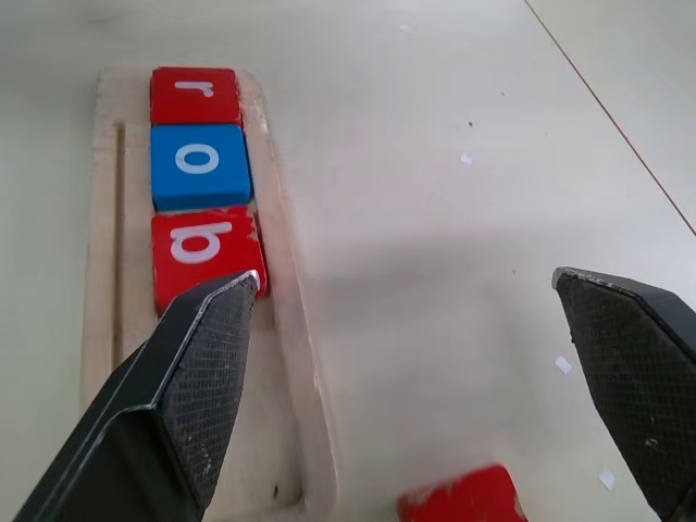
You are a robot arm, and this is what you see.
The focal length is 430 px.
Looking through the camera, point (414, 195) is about 0.170 m away.
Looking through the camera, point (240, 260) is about 0.129 m away.
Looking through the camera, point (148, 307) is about 0.122 m away.
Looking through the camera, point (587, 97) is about 0.233 m away.
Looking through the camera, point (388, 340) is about 0.135 m away.
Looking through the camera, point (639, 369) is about 0.072 m away.
